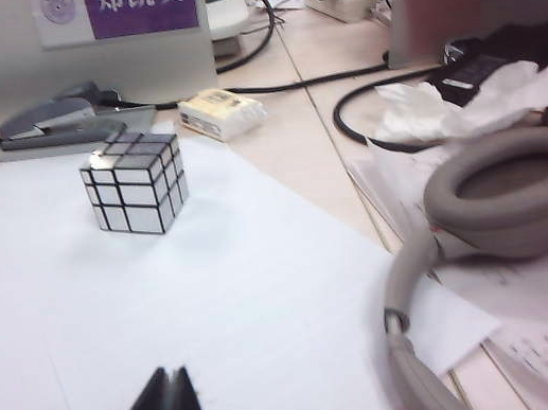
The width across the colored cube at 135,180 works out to 81 mm.
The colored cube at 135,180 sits 347 mm from the camera.
